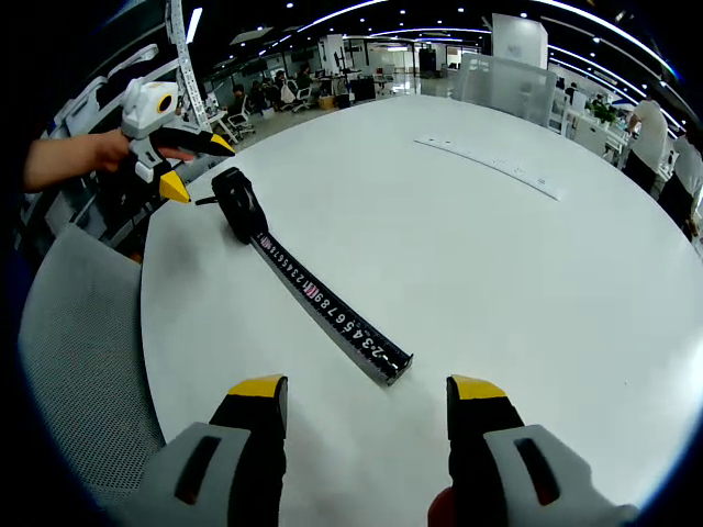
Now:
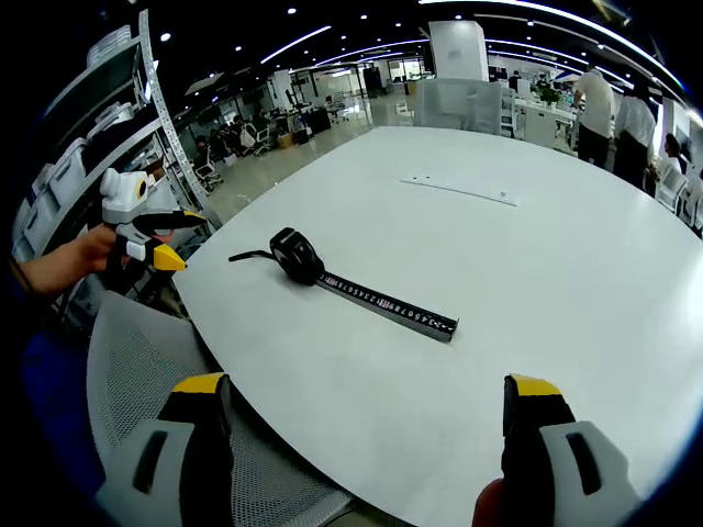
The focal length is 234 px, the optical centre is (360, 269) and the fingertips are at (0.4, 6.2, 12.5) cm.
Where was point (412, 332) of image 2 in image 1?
[337, 348]
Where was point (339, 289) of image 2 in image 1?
[270, 255]
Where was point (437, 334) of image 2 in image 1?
[369, 368]
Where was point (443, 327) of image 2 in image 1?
[383, 359]
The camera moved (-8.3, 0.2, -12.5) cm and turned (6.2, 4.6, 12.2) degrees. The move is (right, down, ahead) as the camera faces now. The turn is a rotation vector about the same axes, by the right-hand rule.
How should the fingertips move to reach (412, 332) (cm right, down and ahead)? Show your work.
Match in image 1: (337, 348)
Lens distortion: small
Corrected for the turn = (337, 348) rotated by (-6.2, -4.6, -12.2) degrees = (338, 383)
Parallax in x = 338 - 412 = -74 px
Pixels from centre = 338 - 360 = -22 px
Depth = (focal length * move right - pixels from centre * move ahead) / parallax = (234 * (-8.3) - (-22) * (-12.5)) / (-74) = (-1942.2 - 275) / (-74) = -2217.2 / (-74) = 30.0 cm
Right of the camera: about 7.0 cm
Down from the camera: about 8.4 cm
From the fingertips = (right, down, depth) - fingertips = (7.0, 8.4, 30.0) - (0.4, 6.2, 12.5) = (6.6, 2.2, 17.5) cm
Between the fingers? no
